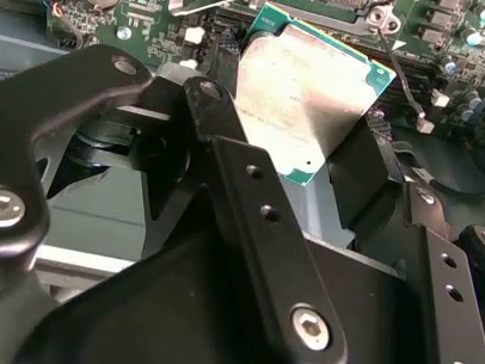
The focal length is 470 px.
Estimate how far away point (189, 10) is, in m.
0.256
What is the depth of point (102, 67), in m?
0.104
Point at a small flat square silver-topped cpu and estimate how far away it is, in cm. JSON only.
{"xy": [299, 94], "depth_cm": 14.4}
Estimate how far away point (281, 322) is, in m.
0.062
